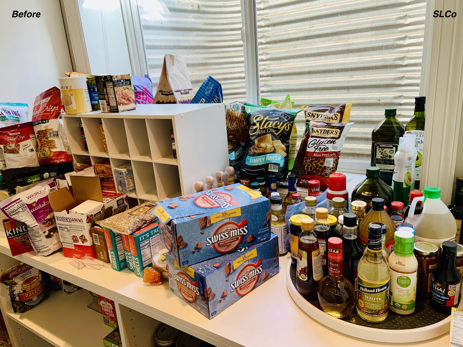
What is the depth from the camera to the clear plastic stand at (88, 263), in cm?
141.5
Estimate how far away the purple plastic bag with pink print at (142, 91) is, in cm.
202.1
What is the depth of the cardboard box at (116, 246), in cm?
132.8
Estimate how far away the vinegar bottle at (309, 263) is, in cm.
100.3
